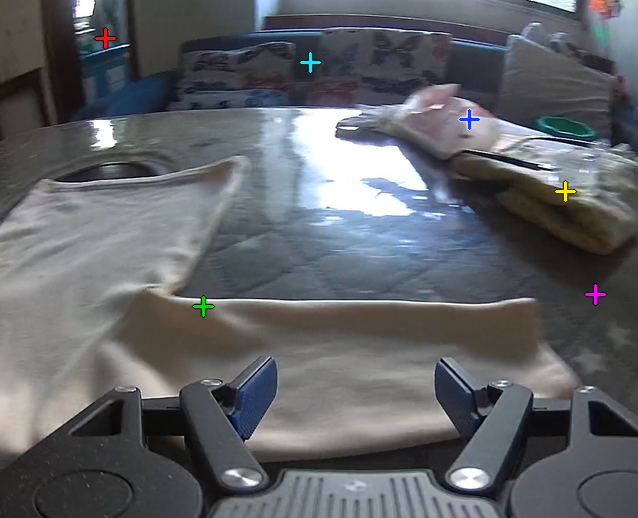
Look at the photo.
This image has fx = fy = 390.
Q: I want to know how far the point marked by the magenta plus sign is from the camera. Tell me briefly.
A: Approximately 22.8 cm.
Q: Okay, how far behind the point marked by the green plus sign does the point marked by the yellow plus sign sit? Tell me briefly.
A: Around 6.4 cm deeper.
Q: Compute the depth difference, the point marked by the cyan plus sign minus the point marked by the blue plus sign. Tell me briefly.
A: Around 135.4 cm, I think.
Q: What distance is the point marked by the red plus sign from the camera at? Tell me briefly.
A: The depth is 320.3 cm.
